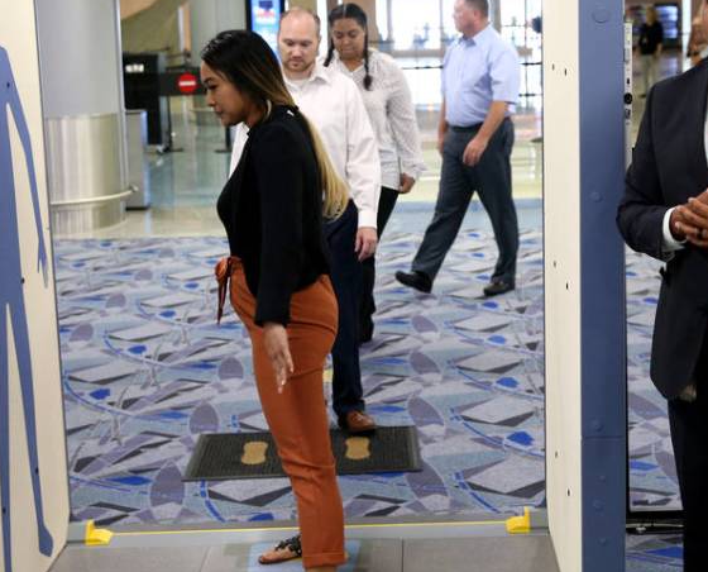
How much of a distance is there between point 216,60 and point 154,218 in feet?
25.9

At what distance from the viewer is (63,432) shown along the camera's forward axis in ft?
12.8

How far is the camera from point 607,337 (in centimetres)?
294

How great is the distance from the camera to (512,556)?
3.77m

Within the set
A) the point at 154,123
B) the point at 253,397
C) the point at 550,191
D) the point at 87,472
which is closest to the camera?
the point at 550,191

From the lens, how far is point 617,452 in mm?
3010

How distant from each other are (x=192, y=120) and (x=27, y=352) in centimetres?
1834

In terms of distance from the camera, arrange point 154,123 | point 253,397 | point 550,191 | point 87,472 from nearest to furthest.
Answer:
point 550,191
point 87,472
point 253,397
point 154,123

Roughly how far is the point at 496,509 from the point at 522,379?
1551 millimetres

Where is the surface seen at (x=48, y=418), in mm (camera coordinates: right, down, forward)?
(-924, 400, 3723)

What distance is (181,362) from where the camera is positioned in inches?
242

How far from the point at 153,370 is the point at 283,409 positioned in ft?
9.78

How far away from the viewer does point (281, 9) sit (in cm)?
1637

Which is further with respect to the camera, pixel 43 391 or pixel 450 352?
pixel 450 352

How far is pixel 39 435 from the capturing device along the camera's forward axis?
12.0 ft

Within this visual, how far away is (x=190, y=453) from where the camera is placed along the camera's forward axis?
4866 mm

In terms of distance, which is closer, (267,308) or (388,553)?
(267,308)

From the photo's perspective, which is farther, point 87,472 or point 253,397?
point 253,397

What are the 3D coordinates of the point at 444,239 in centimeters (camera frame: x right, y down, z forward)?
(53, -27, 726)

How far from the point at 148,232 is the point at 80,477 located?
5.58m

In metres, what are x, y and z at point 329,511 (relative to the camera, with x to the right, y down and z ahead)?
(-0.07, 0.58, 3.23)

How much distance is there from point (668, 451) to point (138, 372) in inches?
99.6

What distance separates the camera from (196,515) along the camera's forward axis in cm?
425
